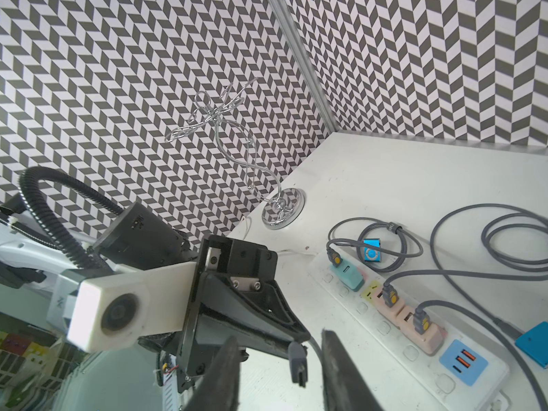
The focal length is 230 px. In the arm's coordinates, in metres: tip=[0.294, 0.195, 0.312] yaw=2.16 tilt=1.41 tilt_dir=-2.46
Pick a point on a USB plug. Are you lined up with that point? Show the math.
USB plug: pixel (297, 359)
Where the gripper would land, going straight down: (305, 373)
Offset right in the picture: about -0.002 m
Offset up in the picture: about 0.005 m
Picture right, in the arm's axes = (cos(yaw), sin(yaw)) = (cos(2.16), sin(2.16)) = (-0.556, 0.831)
Picture up, in the arm's axes = (-sin(yaw), cos(yaw)) = (-0.831, -0.556)
Move = offset right * picture right + offset up * picture up = -0.002 * (-0.556, 0.831) + 0.005 * (-0.831, -0.556) = (-0.003, -0.004) m
Goal = tip + move = (0.294, 0.195) + (-0.003, -0.004) = (0.291, 0.191) m
Distance to move = sqrt((-0.003)^2 + (-0.004)^2) = 0.005 m
Lined up (within 0.02 m)? 0.005 < 0.02, so yes
